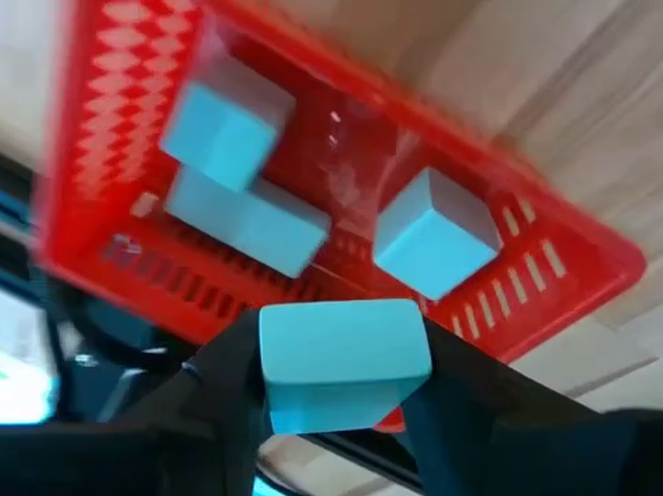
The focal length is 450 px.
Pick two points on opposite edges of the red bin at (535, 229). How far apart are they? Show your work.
True span ≈ 14.9 cm
Opposite edges: (61, 91), (551, 336)
Apparent span = sqrt((551 - 61)^2 + (336 - 91)^2) = 548 px
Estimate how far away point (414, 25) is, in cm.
14.0
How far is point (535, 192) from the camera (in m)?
0.108
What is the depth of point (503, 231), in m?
0.157
